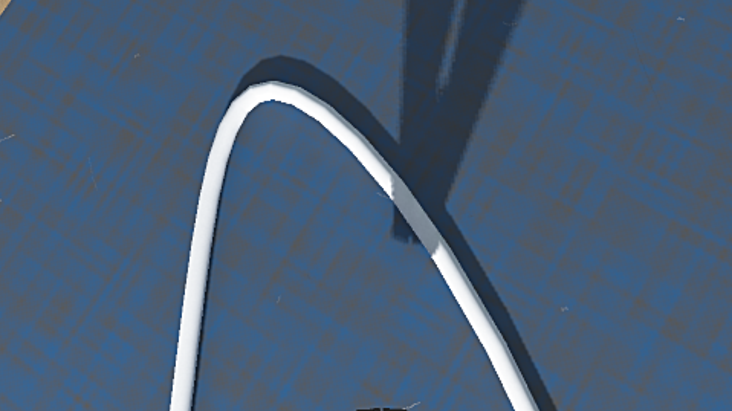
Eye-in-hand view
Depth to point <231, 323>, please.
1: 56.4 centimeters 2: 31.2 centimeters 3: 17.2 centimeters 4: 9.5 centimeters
3
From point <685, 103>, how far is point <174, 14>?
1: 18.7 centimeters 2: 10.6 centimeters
1
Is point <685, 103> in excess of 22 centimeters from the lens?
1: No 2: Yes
1
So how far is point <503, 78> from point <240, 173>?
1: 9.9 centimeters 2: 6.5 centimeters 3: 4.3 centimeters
1
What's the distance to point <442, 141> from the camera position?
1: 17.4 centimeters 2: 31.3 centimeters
1
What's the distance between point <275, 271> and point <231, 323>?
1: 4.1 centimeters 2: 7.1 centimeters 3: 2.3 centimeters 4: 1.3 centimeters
3
